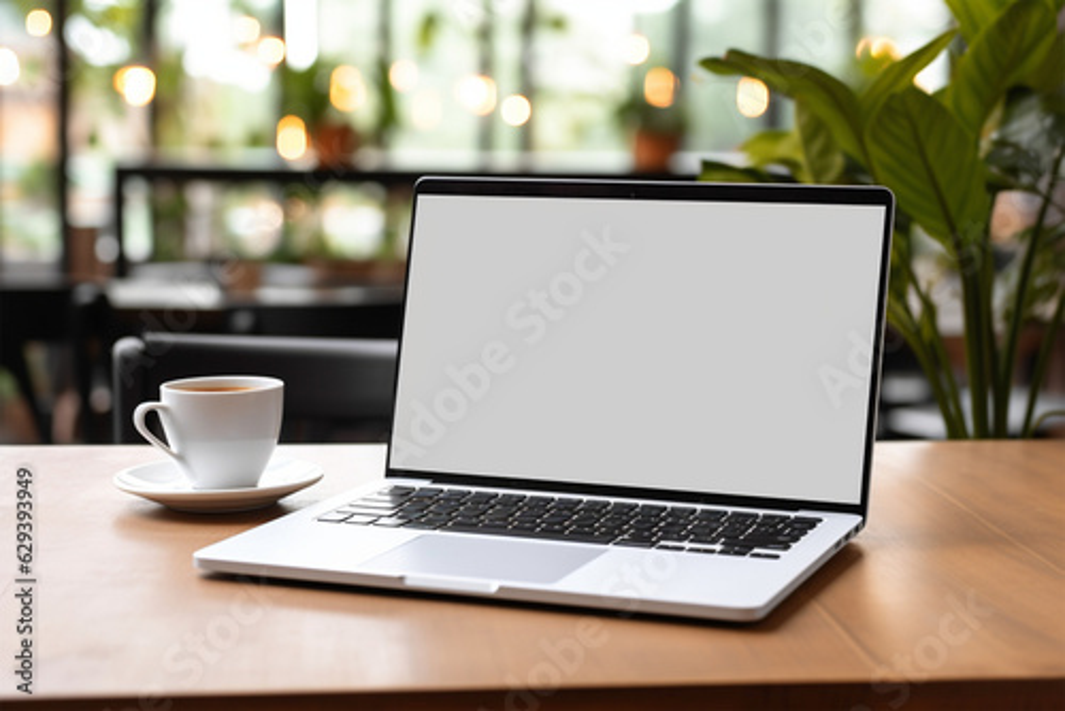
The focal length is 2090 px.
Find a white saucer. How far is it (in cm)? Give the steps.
Location: (216, 501)
Opposite edges: (120, 488), (320, 477)
Size in pixels = sqrt((320 - 120)^2 + (488 - 477)^2) = 200 px
Real size ≈ 12.6 cm
Distance = focal length * real size / size in pixels = 2090 * 12.6 / 200 = 131.7 cm
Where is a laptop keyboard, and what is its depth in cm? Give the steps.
Location: (578, 520)
Opposite edges: (322, 516), (812, 528)
Size in pixels = sqrt((812 - 322)^2 + (528 - 516)^2) = 490 px
Real size ≈ 28.7 cm
Distance = focal length * real size / size in pixels = 2090 * 28.7 / 490 = 122.4 cm
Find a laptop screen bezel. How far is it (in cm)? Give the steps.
Location: (663, 194)
Opposite edges: (403, 305), (885, 322)
Size in pixels = sqrt((885 - 403)^2 + (322 - 305)^2) = 482 px
Real size ≈ 30.6 cm
Distance = focal length * real size / size in pixels = 2090 * 30.6 / 482 = 132.7 cm
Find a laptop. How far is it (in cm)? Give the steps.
Location: (616, 401)
Opposite edges: (194, 560), (885, 292)
Size in pixels = sqrt((885 - 194)^2 + (560 - 292)^2) = 741 px
Real size ≈ 45.8 cm
Distance = focal length * real size / size in pixels = 2090 * 45.8 / 741 = 129.2 cm
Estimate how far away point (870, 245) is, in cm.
127.6
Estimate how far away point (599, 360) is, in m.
1.324
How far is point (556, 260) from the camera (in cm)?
134.8
